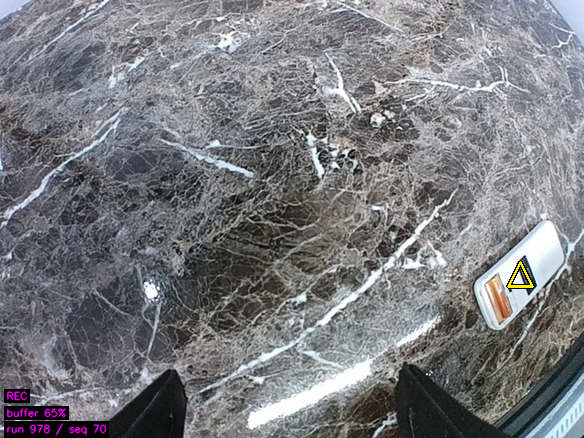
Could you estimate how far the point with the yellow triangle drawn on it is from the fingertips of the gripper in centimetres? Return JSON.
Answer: {"result_cm": 26.2}
